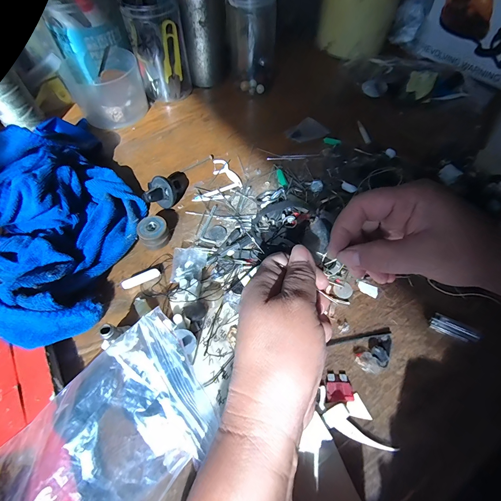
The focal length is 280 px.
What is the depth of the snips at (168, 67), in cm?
40.1
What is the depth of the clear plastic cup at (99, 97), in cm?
40.7
